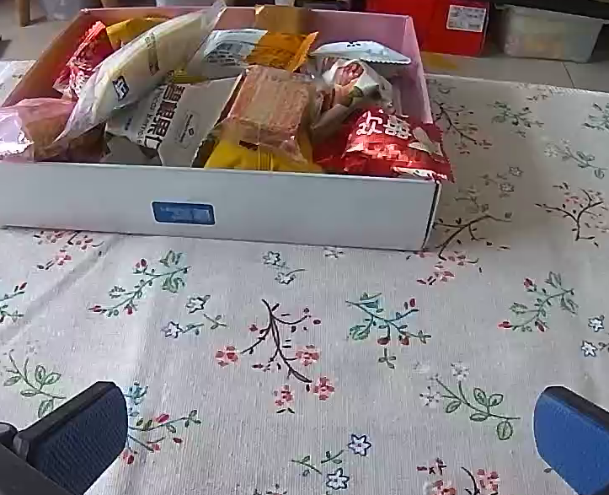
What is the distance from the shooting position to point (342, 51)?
376 mm

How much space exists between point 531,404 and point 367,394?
74 mm

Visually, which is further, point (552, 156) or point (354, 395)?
point (552, 156)

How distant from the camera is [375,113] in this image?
0.999 ft

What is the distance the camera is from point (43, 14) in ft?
3.97

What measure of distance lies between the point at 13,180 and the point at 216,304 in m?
0.13

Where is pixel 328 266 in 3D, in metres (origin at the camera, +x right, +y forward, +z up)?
(0.012, 0.315, -0.010)

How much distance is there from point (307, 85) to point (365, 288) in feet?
0.35

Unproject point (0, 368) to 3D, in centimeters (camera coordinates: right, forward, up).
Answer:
(-14.4, 26.9, -5.7)

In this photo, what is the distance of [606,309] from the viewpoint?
30.2 centimetres

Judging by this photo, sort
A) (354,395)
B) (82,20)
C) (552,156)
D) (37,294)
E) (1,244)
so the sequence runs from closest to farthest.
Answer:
1. (354,395)
2. (37,294)
3. (1,244)
4. (552,156)
5. (82,20)

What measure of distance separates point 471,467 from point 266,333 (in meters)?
0.11

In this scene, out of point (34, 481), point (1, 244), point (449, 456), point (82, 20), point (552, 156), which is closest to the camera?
point (34, 481)

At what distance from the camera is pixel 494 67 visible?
43.76 inches

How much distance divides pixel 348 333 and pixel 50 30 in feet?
3.79

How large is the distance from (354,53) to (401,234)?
0.13 meters

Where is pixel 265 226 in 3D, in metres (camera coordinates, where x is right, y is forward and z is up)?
(-0.020, 0.315, 0.011)

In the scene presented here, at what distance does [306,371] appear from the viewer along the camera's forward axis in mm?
272

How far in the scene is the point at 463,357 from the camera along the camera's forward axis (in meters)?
0.28

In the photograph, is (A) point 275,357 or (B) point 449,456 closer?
(B) point 449,456

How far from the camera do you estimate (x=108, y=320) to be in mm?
291

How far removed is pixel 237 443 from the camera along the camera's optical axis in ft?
0.81

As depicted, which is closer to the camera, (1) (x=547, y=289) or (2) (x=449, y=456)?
(2) (x=449, y=456)
